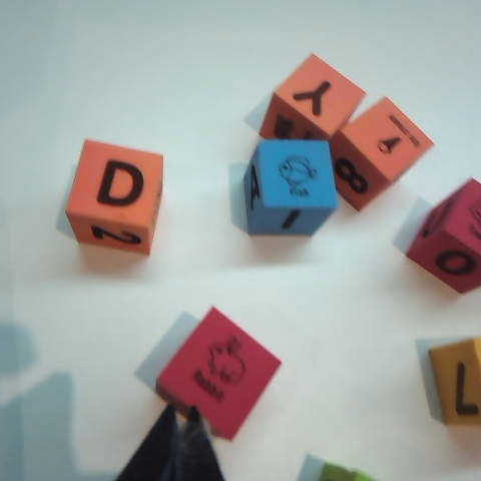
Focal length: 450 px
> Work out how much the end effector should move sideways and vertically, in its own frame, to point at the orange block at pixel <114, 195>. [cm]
6.0cm to the left; 3.0cm down
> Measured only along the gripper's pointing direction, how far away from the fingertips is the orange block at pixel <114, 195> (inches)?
7.5in
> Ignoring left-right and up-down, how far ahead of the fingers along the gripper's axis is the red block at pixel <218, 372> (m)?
0.118m
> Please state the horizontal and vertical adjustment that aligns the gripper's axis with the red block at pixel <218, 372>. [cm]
0.5cm to the right; 10.4cm down
